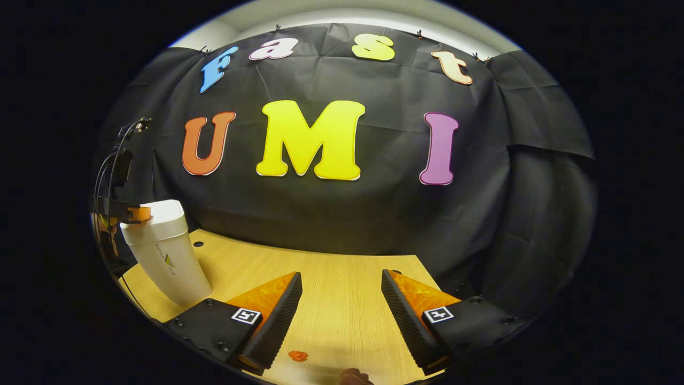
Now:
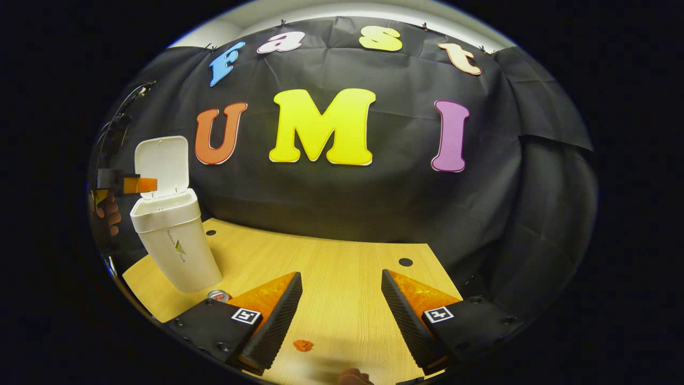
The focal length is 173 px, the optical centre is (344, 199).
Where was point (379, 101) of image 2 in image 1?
[368, 113]
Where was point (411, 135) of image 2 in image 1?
[399, 149]
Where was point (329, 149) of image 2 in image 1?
[317, 163]
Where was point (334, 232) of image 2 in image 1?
[322, 245]
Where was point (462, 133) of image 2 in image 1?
[451, 146]
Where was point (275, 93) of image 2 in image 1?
[264, 103]
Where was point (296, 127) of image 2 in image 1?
[284, 140]
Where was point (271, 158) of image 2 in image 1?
[258, 171]
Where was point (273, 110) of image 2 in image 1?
[261, 121]
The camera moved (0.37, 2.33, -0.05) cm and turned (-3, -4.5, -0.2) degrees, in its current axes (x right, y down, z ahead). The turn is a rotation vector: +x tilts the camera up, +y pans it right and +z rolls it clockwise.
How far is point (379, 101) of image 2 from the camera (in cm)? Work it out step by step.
Match in image 1: (368, 113)
Lens distortion: too large to triangulate
Estimated depth ≈ 47.7 cm
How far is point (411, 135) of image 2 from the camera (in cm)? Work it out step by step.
Match in image 1: (399, 149)
Lens distortion: too large to triangulate
Estimated depth ≈ 50.0 cm
